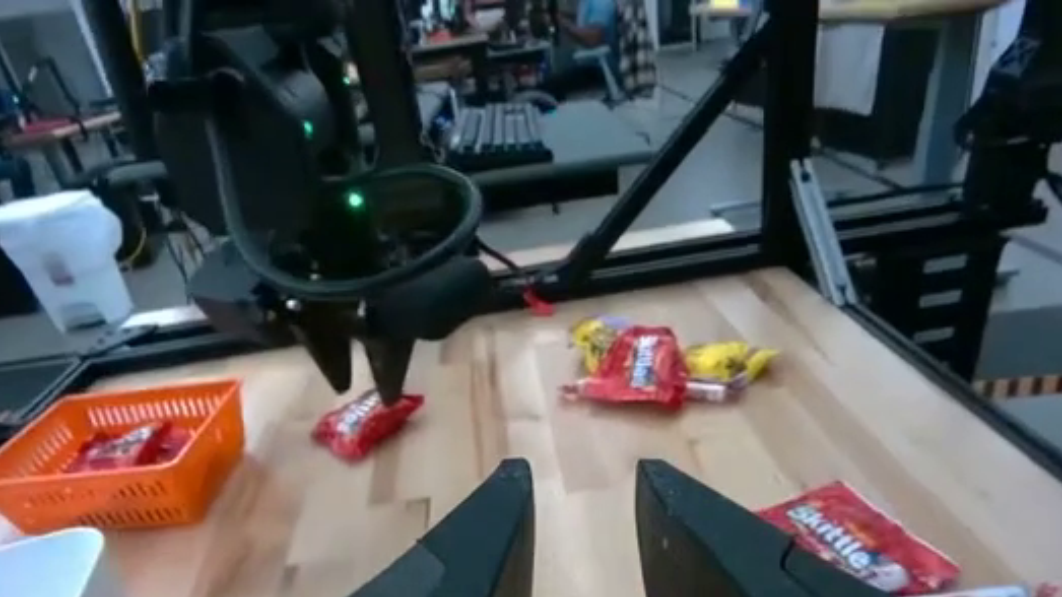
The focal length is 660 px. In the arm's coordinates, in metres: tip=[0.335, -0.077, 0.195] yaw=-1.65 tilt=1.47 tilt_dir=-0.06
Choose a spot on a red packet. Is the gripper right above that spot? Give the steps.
Red packet: pixel (837, 526)
Where the gripper would land: below the picture
Offset right in the picture ≈ 0.136 m
Offset up in the picture ≈ 0.189 m
Picture right, in the arm's axes = (cos(yaw), sin(yaw)) = (cos(-1.65), sin(-1.65)) = (-0.079, -0.997)
Picture up, in the arm's axes = (-sin(yaw), cos(yaw)) = (0.997, -0.079)
Move = offset right · picture right + offset up · picture up = 0.136 · (-0.079, -0.997) + 0.189 · (0.997, -0.079) = (0.178, -0.151) m
Goal = tip + move = (0.335, -0.077) + (0.178, -0.151) = (0.513, -0.228) m
Length of the move = √(0.178² + (-0.151)²) = 0.233 m
Lined up (within 0.02 m)? 0.233 ≥ 0.02, so no
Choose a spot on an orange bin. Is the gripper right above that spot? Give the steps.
Orange bin: pixel (151, 496)
Where the gripper would land: below the picture
Offset right in the picture ≈ -0.275 m
Offset up in the picture ≈ 0.254 m
Picture right, in the arm's axes = (cos(yaw), sin(yaw)) = (cos(-1.65), sin(-1.65)) = (-0.079, -0.997)
Picture up, in the arm's axes = (-sin(yaw), cos(yaw)) = (0.997, -0.079)
Move = offset right · picture right + offset up · picture up = -0.275 · (-0.079, -0.997) + 0.254 · (0.997, -0.079) = (0.275, 0.254) m
Goal = tip + move = (0.335, -0.077) + (0.275, 0.254) = (0.610, 0.177) m
Length of the move = √(0.275² + 0.254²) = 0.374 m
Lined up (within 0.02 m)? 0.374 ≥ 0.02, so no
